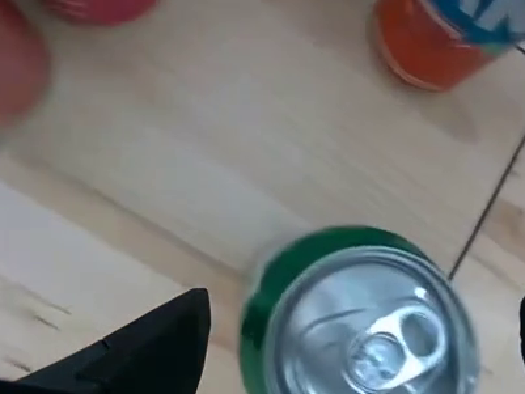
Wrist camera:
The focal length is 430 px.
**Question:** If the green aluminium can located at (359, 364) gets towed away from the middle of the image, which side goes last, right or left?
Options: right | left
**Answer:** left

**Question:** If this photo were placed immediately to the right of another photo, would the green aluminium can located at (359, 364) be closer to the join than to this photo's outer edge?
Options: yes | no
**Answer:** no

